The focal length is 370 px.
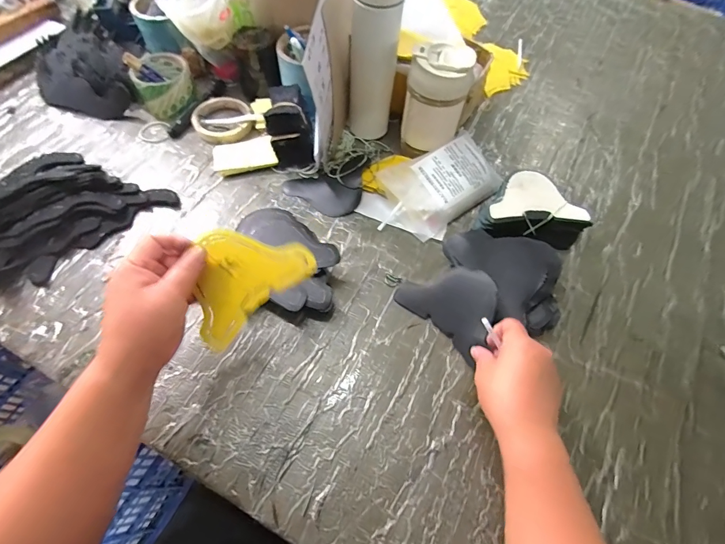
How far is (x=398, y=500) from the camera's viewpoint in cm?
35.2

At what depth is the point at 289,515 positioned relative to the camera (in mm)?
341

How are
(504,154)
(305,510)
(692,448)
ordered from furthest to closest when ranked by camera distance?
(504,154) > (692,448) > (305,510)

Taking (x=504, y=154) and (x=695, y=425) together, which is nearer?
(x=695, y=425)

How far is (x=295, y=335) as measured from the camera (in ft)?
1.424

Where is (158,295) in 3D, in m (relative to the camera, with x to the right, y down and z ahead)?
(-0.170, 0.020, 0.304)

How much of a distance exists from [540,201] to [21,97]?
853 millimetres

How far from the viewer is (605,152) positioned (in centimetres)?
59.6

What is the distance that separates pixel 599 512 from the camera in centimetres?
35.4

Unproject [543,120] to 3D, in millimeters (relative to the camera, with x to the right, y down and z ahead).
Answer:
(312, -261, 633)

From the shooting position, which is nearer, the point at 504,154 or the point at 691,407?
the point at 691,407

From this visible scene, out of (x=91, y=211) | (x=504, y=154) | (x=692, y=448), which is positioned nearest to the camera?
(x=692, y=448)

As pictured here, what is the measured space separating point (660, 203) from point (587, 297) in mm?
218

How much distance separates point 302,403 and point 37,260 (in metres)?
0.384

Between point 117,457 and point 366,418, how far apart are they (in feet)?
0.731

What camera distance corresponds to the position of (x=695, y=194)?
55.4 cm

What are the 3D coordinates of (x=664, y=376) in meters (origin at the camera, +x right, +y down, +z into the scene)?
(0.346, 0.119, 0.419)

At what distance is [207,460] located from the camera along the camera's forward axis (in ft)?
1.183

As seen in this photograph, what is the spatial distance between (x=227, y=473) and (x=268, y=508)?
0.052m

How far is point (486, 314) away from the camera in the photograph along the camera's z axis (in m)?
0.415

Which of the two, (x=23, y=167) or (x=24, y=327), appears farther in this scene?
(x=23, y=167)

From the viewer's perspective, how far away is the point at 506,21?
2.549ft

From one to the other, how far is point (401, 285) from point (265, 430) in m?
0.227
